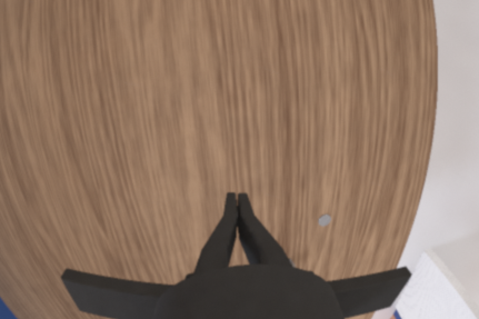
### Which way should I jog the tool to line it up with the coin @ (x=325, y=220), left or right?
The answer is right.

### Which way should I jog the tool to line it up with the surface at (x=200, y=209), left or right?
The answer is left.

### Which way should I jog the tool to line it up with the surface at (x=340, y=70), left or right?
The answer is right.

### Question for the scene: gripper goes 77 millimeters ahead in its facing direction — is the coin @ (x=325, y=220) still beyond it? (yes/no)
yes

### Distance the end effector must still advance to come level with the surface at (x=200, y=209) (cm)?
15.1 centimeters.

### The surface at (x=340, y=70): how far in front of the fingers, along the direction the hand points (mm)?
I'd say 153 millimeters.

